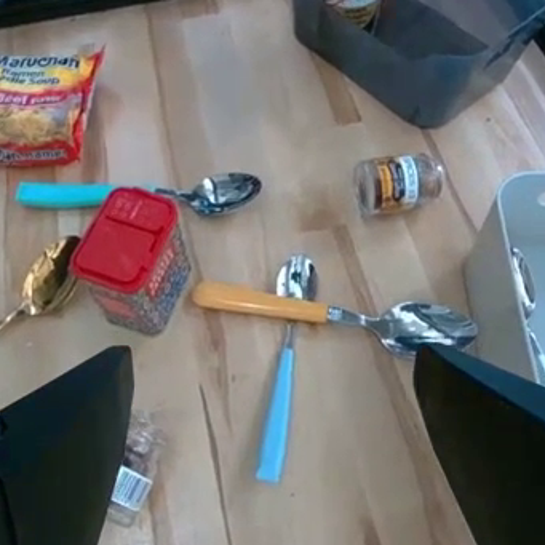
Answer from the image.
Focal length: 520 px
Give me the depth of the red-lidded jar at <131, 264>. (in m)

0.301 m

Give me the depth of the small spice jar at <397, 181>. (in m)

0.370 m

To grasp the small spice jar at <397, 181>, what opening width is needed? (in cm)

3.8 cm

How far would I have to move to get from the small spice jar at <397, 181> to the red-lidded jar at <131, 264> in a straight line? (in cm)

19.7 cm

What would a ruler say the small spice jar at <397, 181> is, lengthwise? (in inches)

2.4 in

